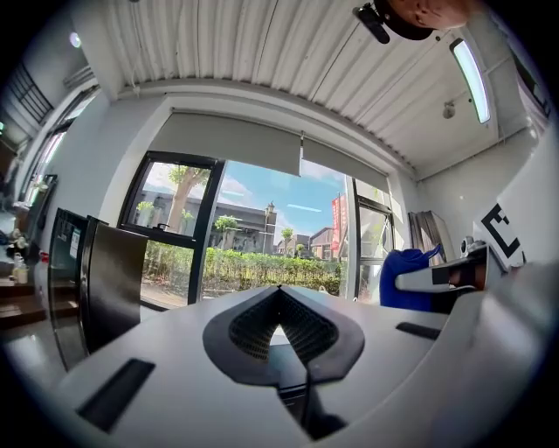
**Question:** How far is the spot at pixel (319, 175) from where the picture was taken?
**Answer:** about 1.69 meters

**Question:** Does the spot at pixel (389, 165) lie farther from the camera than the spot at pixel (306, 207)? Answer yes or no.
**Answer:** yes

**Question:** What's the depth to the spot at pixel (308, 181)?
**Answer:** about 1.62 meters

**Question:** what is distance of the spot at pixel (210, 277) to the camera
**Answer:** about 1.08 meters

**Question:** I want to know how far the spot at pixel (206, 209) is from the camera.
**Answer:** about 1.10 meters

